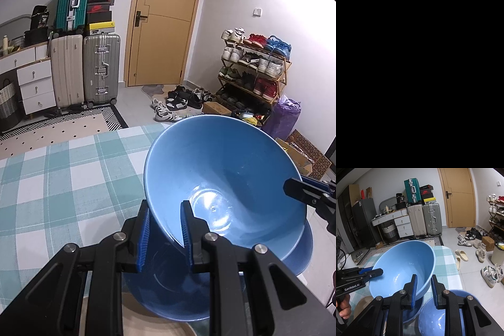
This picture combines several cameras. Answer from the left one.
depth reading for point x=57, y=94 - 1.19 m
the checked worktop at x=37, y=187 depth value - 0.29 m
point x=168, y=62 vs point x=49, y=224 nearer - point x=49, y=224
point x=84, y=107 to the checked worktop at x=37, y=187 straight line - 1.40 m
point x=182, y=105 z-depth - 1.63 m
